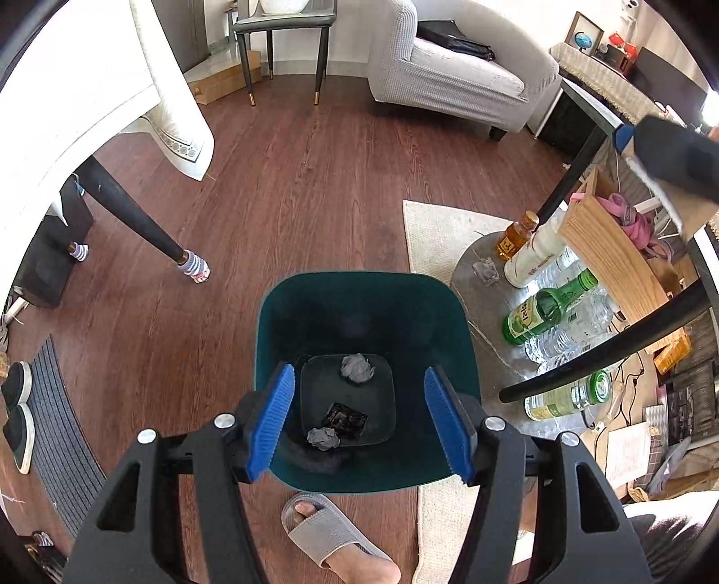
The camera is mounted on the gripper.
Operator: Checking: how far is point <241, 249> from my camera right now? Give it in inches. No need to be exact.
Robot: ~25 inches
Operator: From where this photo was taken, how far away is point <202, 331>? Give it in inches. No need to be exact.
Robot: ~21 inches
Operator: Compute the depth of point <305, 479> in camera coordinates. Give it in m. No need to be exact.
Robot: ~0.23 meters
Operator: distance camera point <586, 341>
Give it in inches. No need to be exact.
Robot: ~12 inches
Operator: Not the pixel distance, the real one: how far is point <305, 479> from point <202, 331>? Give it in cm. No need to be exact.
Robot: ~42 centimeters
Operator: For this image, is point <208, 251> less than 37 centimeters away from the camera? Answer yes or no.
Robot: no
